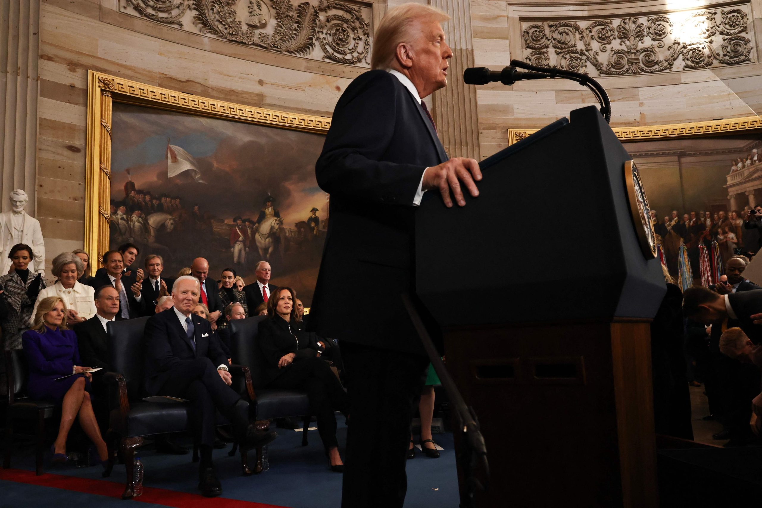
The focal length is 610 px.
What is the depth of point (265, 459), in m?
4.27
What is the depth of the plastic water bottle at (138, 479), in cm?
364.3
